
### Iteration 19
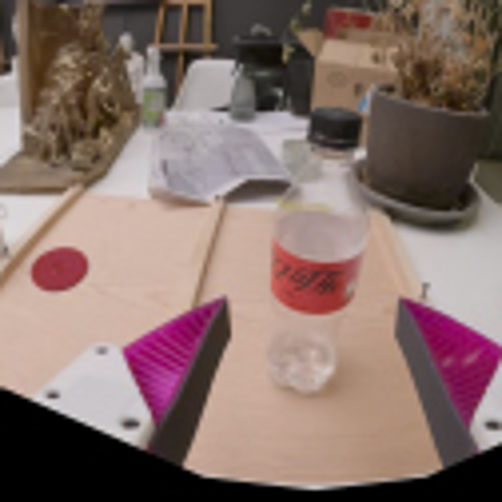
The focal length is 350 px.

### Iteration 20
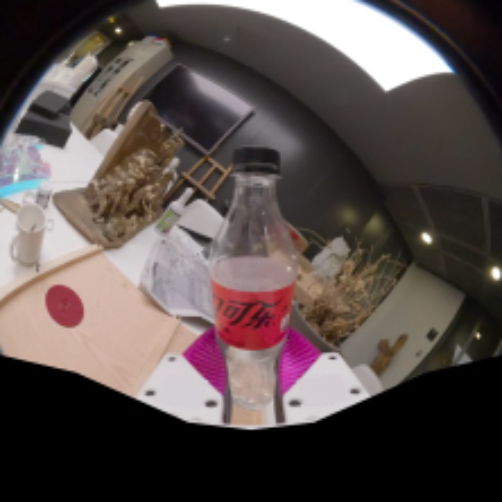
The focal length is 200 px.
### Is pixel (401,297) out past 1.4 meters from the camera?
Yes.

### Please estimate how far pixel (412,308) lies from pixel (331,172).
2.873 meters or so.

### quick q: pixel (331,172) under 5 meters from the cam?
Yes.

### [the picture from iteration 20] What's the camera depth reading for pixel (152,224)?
0.772 meters, roughly.

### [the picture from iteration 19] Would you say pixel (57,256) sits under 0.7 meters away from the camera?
Yes.

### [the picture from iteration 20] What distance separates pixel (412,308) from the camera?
2.586 meters or so.

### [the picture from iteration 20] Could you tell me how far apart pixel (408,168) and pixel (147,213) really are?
Close to 2.494 meters.

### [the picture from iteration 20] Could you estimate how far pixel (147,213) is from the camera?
0.675 meters.

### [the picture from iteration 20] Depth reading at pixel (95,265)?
0.353 meters.

